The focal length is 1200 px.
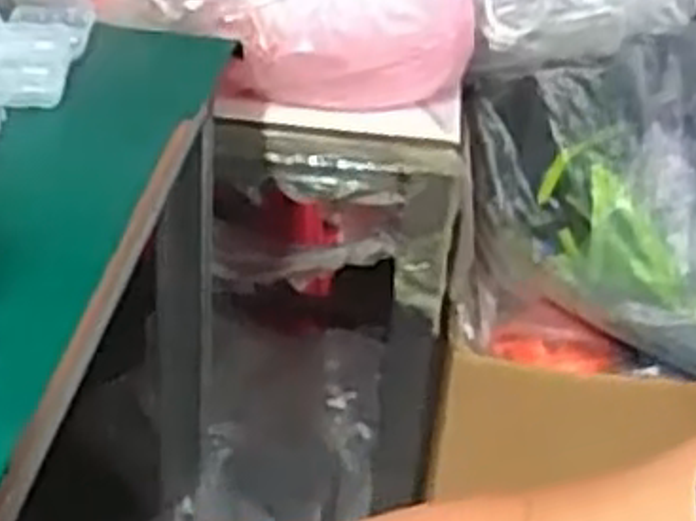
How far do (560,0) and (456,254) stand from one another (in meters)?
0.248

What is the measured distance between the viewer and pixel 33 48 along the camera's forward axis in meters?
0.786

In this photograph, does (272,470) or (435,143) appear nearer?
(435,143)

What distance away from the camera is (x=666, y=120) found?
1.028 metres

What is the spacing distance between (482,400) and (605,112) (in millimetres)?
275

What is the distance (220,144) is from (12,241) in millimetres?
199

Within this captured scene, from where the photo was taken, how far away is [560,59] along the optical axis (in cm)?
102.4

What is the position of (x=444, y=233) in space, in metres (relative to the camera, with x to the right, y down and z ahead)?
(0.079, -0.022, 0.973)

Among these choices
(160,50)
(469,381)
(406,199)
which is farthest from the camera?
(469,381)

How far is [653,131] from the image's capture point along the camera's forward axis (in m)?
0.997

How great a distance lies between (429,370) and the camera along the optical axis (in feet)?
3.439

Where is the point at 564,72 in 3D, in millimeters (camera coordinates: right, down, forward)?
(183, -159, 1009)

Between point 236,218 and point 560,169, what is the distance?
288 mm

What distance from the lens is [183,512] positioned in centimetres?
109.3

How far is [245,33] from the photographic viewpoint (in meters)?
0.898

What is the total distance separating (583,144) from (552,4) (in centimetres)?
12.9

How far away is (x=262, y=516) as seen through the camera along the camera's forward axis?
1.121 meters

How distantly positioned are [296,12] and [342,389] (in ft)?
1.441

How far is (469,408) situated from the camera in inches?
42.22

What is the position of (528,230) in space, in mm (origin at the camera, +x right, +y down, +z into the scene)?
(161, -27, 1062)

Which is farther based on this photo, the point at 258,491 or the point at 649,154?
the point at 258,491

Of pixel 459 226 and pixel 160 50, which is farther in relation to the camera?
pixel 459 226

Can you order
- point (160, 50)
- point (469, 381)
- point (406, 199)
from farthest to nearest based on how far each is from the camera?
point (469, 381) > point (406, 199) > point (160, 50)
